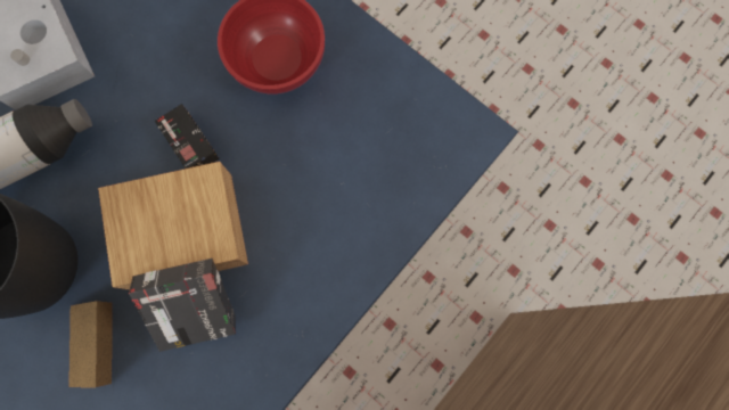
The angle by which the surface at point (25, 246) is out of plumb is 0°.
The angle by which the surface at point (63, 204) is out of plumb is 90°.
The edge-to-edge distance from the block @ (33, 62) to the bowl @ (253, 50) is 13.9 cm.
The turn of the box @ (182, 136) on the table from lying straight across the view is 55°.
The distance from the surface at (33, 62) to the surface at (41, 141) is 8.9 cm.
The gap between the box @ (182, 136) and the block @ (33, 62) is 9.3 cm.
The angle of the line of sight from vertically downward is 12°.
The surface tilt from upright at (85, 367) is 49°.
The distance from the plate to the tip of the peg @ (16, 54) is 1.2 cm.
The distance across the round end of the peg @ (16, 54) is 1.2 cm.
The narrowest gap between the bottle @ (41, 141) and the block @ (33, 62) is 1.9 cm.
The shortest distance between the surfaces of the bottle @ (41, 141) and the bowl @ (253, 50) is 14.4 cm.
